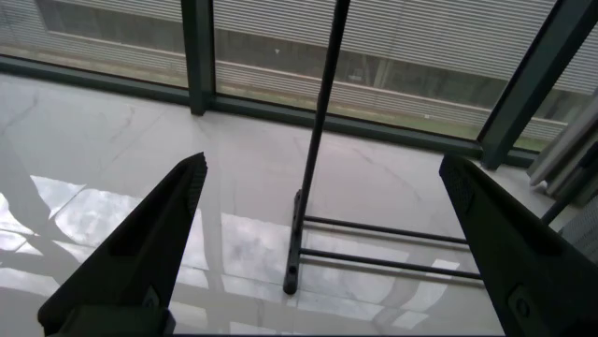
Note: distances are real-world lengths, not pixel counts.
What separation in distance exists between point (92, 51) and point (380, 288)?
168.4 centimetres

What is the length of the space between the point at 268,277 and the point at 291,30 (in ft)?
3.476

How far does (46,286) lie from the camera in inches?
28.99

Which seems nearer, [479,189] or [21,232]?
[479,189]

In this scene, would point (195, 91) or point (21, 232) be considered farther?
point (195, 91)

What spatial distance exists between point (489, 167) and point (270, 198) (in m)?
1.076

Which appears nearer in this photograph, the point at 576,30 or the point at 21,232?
the point at 21,232

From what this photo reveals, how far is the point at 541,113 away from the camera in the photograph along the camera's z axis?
141.7cm

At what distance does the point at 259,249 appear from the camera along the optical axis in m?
0.921

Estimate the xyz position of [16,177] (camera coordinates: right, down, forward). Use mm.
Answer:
(-917, 32, 1003)

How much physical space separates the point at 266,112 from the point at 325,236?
0.746 m

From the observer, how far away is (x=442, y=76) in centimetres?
139.2

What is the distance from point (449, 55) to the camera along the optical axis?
1.340m

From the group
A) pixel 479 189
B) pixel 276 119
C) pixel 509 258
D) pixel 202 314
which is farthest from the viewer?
pixel 276 119

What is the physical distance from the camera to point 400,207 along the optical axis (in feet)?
3.820

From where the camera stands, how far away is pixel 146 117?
1385mm

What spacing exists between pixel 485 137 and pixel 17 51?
2.401 meters

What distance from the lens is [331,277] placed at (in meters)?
0.884

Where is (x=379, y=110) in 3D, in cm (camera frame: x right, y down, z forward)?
(42.9, -28.6, 152.2)

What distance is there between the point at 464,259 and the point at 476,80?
0.849m

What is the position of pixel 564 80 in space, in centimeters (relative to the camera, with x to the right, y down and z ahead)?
(118.9, -38.0, 131.9)

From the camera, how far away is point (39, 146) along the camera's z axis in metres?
1.134

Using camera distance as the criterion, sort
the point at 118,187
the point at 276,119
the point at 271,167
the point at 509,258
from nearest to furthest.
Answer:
1. the point at 509,258
2. the point at 118,187
3. the point at 271,167
4. the point at 276,119
